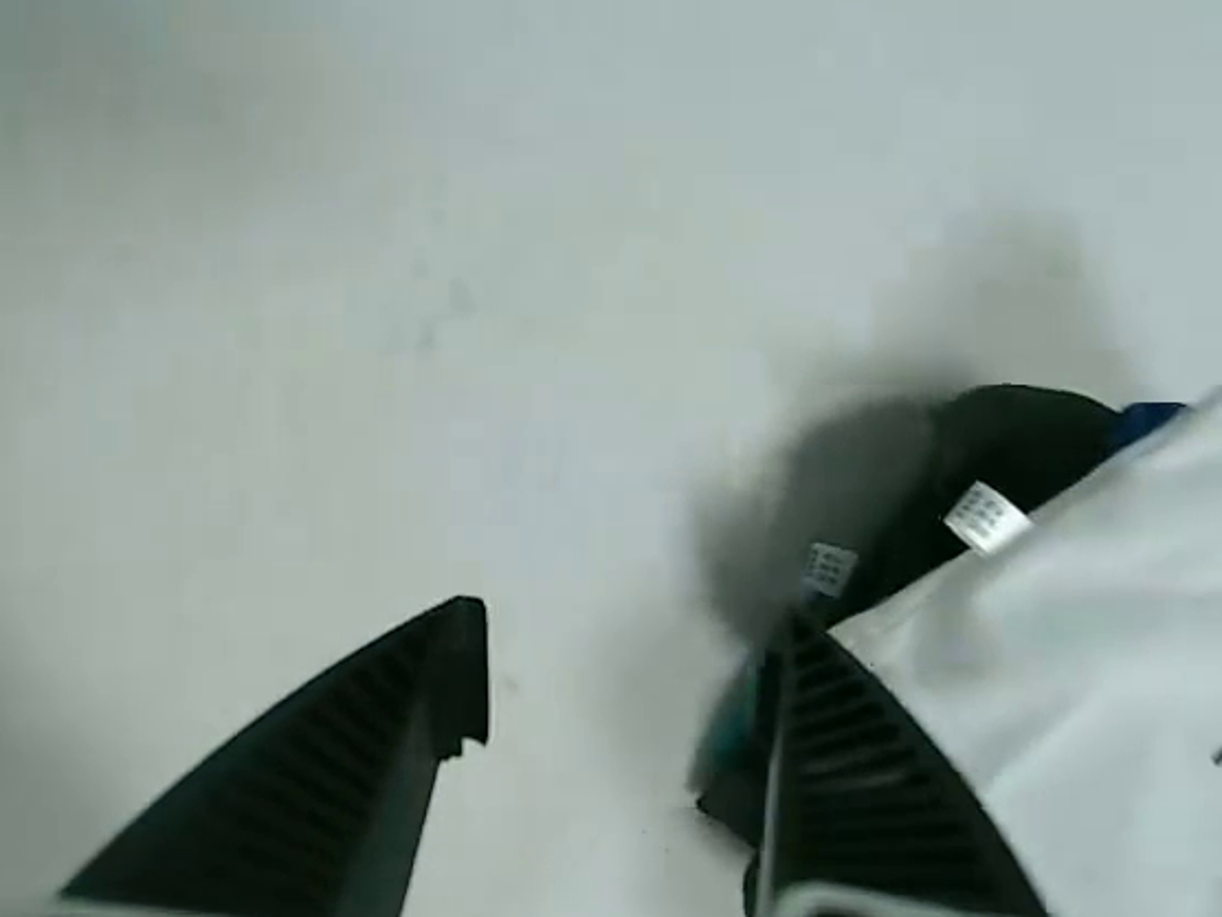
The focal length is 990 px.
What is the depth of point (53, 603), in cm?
25.2
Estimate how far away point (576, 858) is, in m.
0.288
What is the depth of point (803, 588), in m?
0.301
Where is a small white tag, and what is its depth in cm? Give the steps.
Position in the image: (985, 517)
Edge pixels: (960, 498), (1008, 540)
Span in pixels = √((1008 − 960)² + (540 − 498)²) = 64 px
Real span ≈ 1.5 cm
Depth = focal length × real span / span in pixels = 990 × 1.5 / 64 = 23.2 cm
